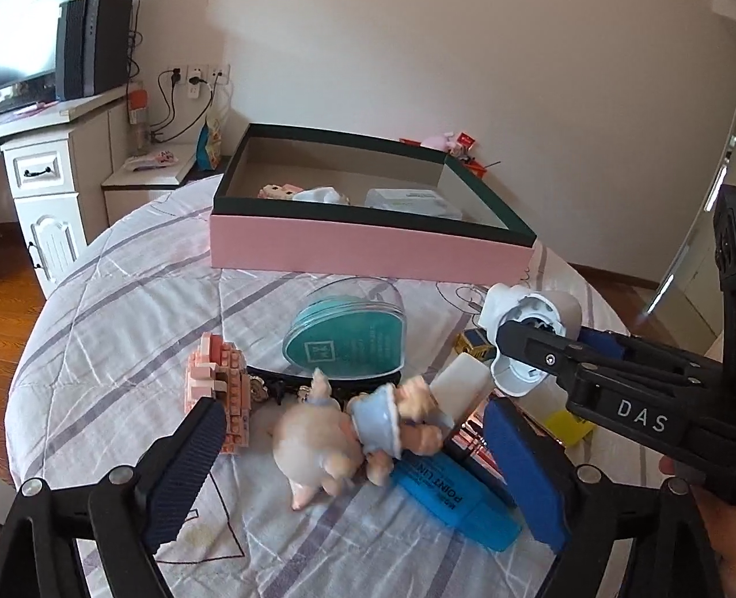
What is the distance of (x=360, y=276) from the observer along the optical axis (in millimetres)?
287

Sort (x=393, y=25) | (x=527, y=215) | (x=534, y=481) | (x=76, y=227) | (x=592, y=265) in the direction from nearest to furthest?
(x=534, y=481), (x=76, y=227), (x=393, y=25), (x=527, y=215), (x=592, y=265)

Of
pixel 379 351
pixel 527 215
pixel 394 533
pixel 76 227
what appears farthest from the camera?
pixel 527 215

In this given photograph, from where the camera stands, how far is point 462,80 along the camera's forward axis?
1.262 m

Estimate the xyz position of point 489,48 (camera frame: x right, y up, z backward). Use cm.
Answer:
(53.4, 107.0, -117.5)

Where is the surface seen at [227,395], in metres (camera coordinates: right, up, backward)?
(-0.058, -0.040, -0.136)

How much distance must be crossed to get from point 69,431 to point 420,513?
18.3 centimetres

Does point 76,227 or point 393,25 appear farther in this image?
point 393,25

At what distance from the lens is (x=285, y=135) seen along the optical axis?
1.345 feet

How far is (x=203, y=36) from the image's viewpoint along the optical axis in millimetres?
945

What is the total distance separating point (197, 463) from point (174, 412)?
9.2 cm

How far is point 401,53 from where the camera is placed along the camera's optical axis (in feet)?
3.795

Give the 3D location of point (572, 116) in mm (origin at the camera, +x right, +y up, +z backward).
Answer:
(1057, 929, -1418)

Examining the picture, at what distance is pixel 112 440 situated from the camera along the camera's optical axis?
0.131 metres

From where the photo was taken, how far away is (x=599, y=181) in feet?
5.546

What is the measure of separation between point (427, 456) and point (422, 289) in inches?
6.39

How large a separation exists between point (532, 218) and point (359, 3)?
54.94 inches

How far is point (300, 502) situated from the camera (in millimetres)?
139

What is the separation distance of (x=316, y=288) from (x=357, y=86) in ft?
4.157

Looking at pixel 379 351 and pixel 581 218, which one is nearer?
pixel 379 351

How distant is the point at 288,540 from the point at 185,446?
0.082 metres

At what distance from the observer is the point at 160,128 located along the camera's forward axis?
111.0 centimetres

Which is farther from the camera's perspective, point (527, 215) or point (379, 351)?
point (527, 215)
